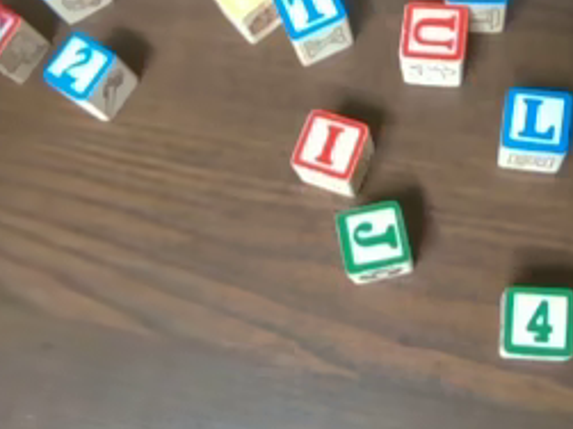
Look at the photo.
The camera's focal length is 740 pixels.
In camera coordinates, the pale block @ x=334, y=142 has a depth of 35.1 centimeters.
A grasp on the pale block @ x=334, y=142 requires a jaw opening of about 3.5 centimeters.
